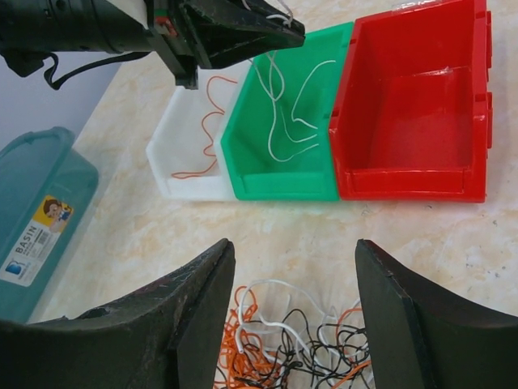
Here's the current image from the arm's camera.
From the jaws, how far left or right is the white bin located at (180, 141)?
left by 15.6 cm
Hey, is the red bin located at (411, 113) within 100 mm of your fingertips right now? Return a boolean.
false
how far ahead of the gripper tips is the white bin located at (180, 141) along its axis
26.4 cm
